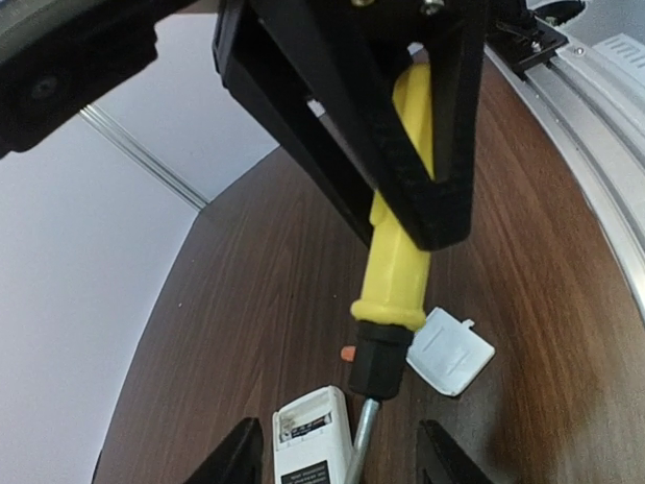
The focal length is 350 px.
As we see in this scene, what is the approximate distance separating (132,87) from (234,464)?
32.91 inches

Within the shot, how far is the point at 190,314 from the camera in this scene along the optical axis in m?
0.477

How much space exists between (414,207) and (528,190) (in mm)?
167

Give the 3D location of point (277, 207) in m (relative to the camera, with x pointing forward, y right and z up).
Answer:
(0.477, -0.061, 0.048)

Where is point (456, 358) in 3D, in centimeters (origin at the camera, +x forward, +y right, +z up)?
(17.0, 7.1, -6.1)

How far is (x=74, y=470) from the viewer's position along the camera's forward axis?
417 millimetres

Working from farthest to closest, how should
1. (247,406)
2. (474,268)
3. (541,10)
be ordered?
(541,10), (247,406), (474,268)

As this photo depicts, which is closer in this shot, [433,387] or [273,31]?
[273,31]

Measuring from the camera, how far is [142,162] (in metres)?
0.782

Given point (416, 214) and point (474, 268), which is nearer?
point (416, 214)

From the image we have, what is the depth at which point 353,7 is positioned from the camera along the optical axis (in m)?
0.075

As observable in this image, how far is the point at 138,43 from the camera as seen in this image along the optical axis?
0.073 metres

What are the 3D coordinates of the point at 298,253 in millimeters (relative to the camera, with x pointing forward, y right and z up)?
(361, -25, -12)

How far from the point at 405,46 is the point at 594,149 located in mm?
175

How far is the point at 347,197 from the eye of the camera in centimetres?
9.9

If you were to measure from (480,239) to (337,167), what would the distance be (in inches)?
5.82

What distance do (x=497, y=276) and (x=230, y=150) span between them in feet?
2.274

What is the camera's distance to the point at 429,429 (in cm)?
8.0

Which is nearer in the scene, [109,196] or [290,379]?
[290,379]

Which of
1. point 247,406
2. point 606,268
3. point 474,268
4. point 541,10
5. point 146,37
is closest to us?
point 146,37

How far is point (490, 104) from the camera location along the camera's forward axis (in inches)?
11.19

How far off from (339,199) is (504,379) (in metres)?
0.123

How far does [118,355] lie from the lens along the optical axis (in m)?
0.580
